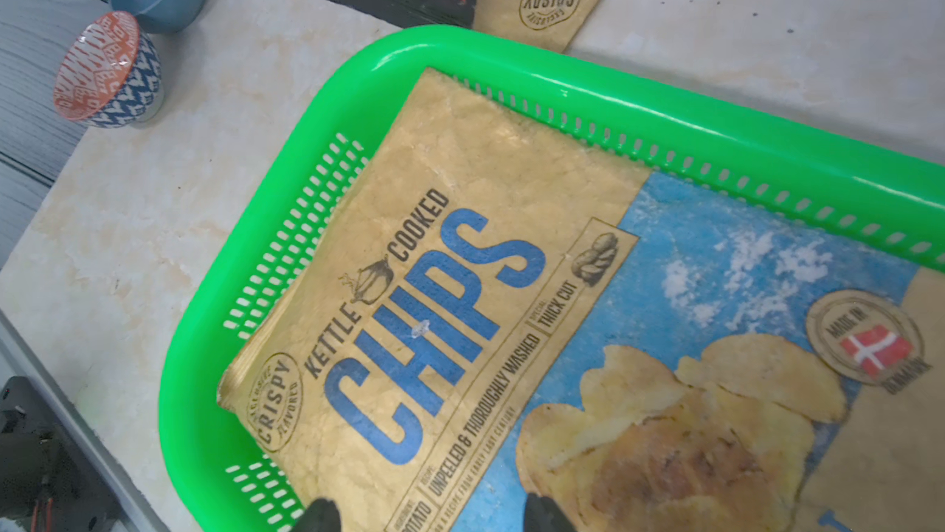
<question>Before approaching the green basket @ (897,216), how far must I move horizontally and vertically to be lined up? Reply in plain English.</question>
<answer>The move is 15.6 centimeters right and 4.2 centimeters up.</answer>
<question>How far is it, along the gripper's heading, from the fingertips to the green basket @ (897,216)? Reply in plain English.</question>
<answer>Looks like 7.1 centimeters.</answer>
